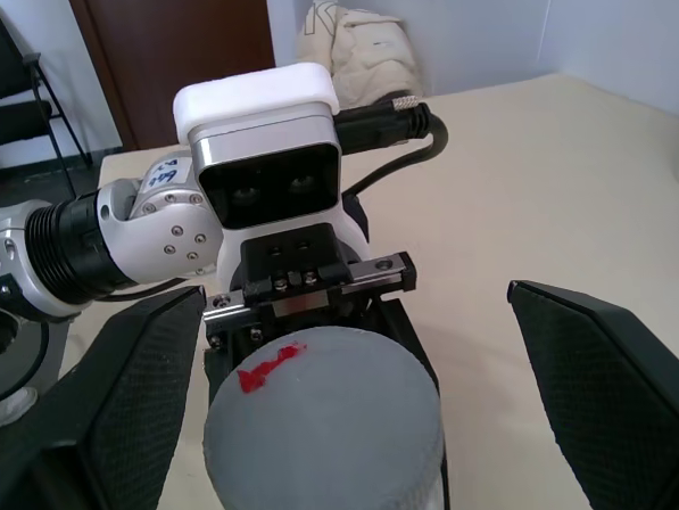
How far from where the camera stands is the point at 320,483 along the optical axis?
2.88 inches

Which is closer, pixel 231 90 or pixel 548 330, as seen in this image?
pixel 548 330

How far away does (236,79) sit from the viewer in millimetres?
123

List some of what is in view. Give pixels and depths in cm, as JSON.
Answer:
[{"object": "lid", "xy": [320, 425], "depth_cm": 8.2}]

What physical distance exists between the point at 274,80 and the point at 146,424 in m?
0.094

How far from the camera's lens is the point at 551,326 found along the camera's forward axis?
8.8cm

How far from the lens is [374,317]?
0.494ft

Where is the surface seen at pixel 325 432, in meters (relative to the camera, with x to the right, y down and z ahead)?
(-0.003, 0.032, 0.081)

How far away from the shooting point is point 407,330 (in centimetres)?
14.3

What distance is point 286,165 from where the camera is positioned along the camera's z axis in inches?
4.99

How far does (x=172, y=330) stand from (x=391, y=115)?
0.108 metres

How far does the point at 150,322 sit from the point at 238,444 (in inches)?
1.07

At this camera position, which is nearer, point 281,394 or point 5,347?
point 281,394

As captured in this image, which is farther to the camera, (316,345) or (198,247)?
(198,247)

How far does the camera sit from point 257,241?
158 millimetres

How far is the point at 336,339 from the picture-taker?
0.099m

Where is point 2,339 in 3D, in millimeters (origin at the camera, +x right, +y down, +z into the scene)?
(-183, 46, 235)

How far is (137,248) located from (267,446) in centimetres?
16.5
